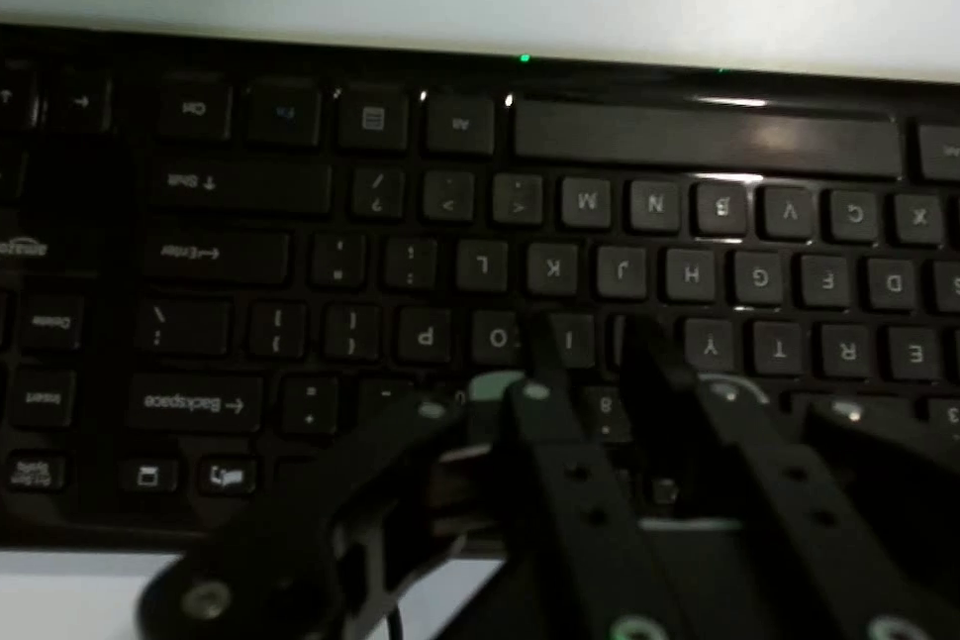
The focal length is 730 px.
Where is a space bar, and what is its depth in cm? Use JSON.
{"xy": [733, 141], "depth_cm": 20.4}
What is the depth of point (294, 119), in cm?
19.6
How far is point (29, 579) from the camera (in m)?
0.187
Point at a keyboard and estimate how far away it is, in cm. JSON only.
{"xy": [174, 242], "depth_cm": 18.8}
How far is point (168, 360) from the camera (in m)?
0.185
